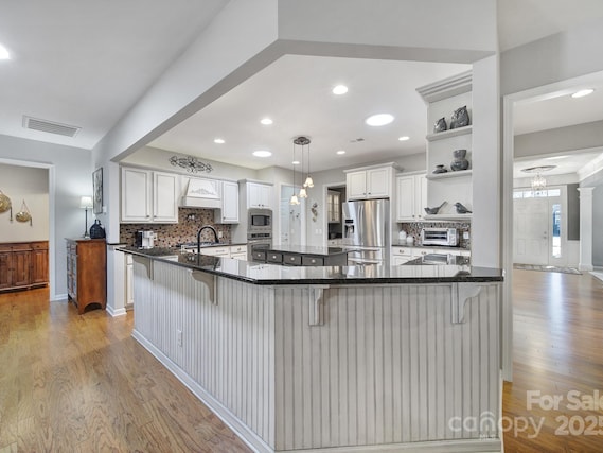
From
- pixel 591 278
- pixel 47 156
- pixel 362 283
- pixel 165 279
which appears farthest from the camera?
pixel 591 278

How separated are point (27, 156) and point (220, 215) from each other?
9.88 ft

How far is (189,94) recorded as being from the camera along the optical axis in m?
2.14

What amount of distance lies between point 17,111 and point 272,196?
4.06m

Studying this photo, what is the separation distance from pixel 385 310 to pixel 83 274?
4.29 m

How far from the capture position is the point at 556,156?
390cm

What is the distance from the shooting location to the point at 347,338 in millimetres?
1468

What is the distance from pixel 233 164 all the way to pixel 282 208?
143cm

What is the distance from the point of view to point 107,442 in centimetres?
157

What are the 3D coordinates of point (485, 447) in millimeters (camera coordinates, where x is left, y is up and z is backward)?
(-954, -1142, -1486)

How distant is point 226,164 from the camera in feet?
19.2

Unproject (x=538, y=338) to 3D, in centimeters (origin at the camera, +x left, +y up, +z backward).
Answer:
(-248, -118, -301)

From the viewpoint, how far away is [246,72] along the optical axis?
1729 mm

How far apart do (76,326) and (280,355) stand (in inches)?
131

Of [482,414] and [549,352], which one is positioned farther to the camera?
[549,352]

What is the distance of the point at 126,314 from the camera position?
3900 mm

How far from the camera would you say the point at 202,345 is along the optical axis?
201 cm

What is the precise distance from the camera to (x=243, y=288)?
1648 mm

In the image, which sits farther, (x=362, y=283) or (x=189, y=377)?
(x=189, y=377)

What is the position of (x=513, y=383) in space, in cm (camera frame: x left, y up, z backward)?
(-161, -120, -219)

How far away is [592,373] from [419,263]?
159 centimetres

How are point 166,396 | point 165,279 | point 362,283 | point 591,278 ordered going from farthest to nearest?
1. point 591,278
2. point 165,279
3. point 166,396
4. point 362,283

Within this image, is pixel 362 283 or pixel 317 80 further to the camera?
pixel 317 80
